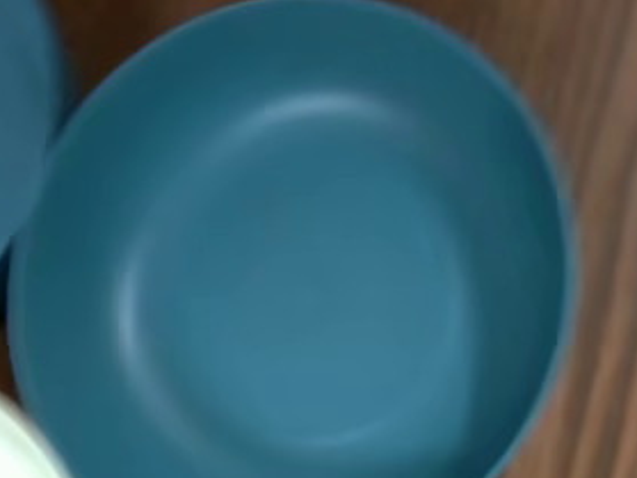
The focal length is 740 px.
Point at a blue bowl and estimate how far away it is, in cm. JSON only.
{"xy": [291, 264], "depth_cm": 29.5}
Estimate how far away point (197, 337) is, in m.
0.300
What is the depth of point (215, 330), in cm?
29.9
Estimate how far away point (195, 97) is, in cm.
29.0
